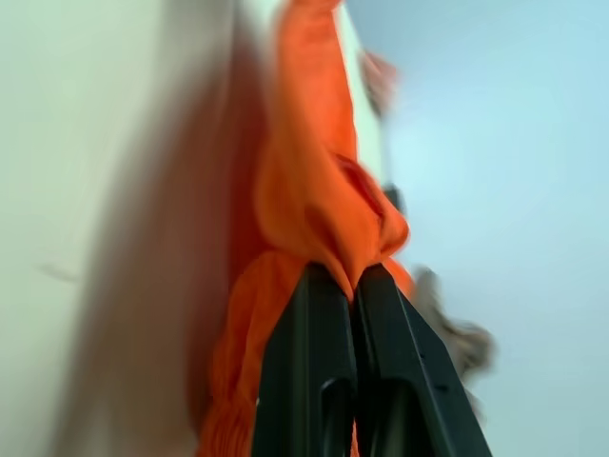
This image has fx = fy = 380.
the surface at (x=345, y=237) observed depth:
78 mm
sensor-to-surface at (x=324, y=218) distance:
80 mm
camera-to-surface at (x=375, y=314) distance:
69 mm
Euclidean distance the surface at (x=330, y=263) to the surface at (x=375, y=314):
14 mm
point-to-point distance the surface at (x=380, y=369)–the surface at (x=444, y=367):
12 mm
the surface at (x=377, y=426) range from camera:
63 mm
distance camera to the surface at (x=444, y=367):
64 mm
the surface at (x=330, y=263) distance to camera:
77 mm
